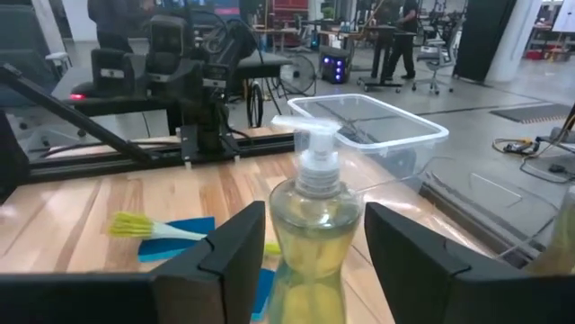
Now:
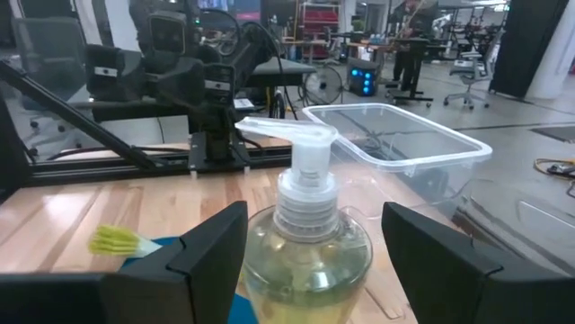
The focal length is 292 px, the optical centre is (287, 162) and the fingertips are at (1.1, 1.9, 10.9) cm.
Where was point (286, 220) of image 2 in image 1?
[306, 183]
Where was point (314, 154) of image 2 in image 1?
[323, 139]
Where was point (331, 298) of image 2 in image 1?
[336, 233]
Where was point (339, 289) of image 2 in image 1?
[340, 228]
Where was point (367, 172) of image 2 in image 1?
[347, 155]
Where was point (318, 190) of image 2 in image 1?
[327, 163]
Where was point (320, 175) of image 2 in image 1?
[327, 153]
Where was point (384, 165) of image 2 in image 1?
[362, 148]
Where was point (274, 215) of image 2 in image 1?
[296, 182]
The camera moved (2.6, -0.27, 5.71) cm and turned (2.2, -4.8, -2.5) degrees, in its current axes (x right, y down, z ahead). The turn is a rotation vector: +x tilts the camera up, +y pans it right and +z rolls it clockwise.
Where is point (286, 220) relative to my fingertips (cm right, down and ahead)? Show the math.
In image 1: (306, 183)
Lens distortion: small
With the camera's turn undone = (306, 183) rotated by (-2.2, 4.8, 2.5) degrees = (330, 196)
Parallax in x = 330 - 286 = 44 px
Pixels from centre = 330 - 287 = 43 px
Depth = (focal length * move right - pixels from centre * move ahead) / parallax = (292 * 2.6 - 43 * 5.71) / 44 = (759.2 - 245.53) / 44 = 513.67 / 44 = 11.7 cm
Right of the camera = (x - centre x) * depth / focal length = (286 - 287) * 11.7 / 292 = 0.0 cm
Down from the camera = (y - centre y) * depth / focal length = (220 - 162) * 11.7 / 292 = 2.3 cm
From the fingertips = (right, down, depth) - fingertips = (0.0, 2.3, 11.7) - (1.1, 1.9, 10.9) = (-1.1, 0.4, 0.8) cm
Between the fingers? maybe
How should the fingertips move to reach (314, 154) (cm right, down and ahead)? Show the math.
In image 1: (323, 139)
Lens distortion: small
With the camera's turn undone = (323, 139) rotated by (-2.2, 4.8, 2.5) degrees = (349, 152)
Parallax in x = 349 - 314 = 35 px
Pixels from centre = 349 - 287 = 62 px
Depth = (focal length * move right - pixels from centre * move ahead) / parallax = (292 * 2.6 - 62 * 5.71) / 35 = (759.2 - 354.02) / 35 = 405.18 / 35 = 11.6 cm
Right of the camera = (x - centre x) * depth / focal length = (314 - 287) * 11.6 / 292 = 1.1 cm
Down from the camera = (y - centre y) * depth / focal length = (154 - 162) * 11.6 / 292 = -0.3 cm
From the fingertips = (right, down, depth) - fingertips = (1.1, -0.3, 11.6) - (1.1, 1.9, 10.9) = (0.0, -2.2, 0.7) cm
Between the fingers? no
